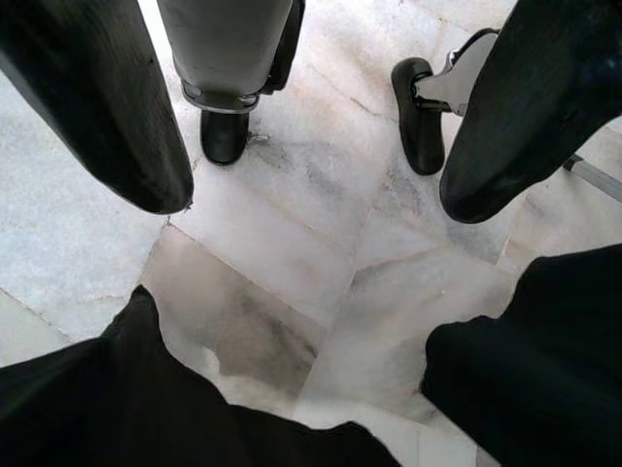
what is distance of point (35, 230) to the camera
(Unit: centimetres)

54.9 centimetres

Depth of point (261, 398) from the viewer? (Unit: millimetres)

614 millimetres

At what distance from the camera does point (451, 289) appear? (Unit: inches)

25.8 inches

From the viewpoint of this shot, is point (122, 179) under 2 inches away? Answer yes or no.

No

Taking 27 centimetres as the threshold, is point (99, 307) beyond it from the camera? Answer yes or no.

Yes

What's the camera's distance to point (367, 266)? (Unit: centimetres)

63.2 centimetres

